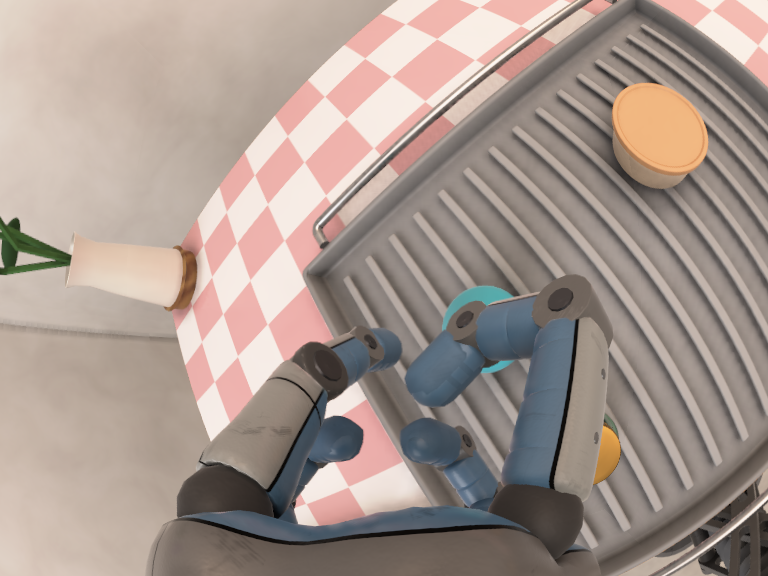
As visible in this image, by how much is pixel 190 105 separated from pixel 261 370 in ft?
3.15

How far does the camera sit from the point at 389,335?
11.6 cm

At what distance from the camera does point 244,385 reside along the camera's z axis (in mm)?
570

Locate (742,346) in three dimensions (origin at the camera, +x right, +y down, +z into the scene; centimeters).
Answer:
(39.2, 6.4, 19.8)

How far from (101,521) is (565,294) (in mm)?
1812

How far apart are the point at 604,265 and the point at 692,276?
0.11 meters

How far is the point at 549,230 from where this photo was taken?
34.3 cm

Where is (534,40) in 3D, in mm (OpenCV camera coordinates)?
(210, -346, 332)

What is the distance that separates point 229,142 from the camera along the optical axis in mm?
1092

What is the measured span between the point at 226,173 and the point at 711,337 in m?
1.50

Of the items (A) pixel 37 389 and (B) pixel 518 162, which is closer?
(B) pixel 518 162

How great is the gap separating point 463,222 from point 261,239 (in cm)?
39.0

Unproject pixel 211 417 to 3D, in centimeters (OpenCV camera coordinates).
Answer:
(-38.4, 28.9, 62.1)

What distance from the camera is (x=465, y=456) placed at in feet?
0.33

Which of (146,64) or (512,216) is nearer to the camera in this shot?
(512,216)

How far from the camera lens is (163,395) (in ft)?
5.04

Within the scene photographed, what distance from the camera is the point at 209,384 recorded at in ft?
2.08

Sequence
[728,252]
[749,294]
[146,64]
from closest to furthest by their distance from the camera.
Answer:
1. [749,294]
2. [728,252]
3. [146,64]

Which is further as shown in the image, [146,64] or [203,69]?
[203,69]

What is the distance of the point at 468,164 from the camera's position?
402 millimetres

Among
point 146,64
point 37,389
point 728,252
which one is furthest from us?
point 37,389

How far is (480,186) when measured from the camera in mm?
379

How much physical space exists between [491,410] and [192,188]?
4.402 ft
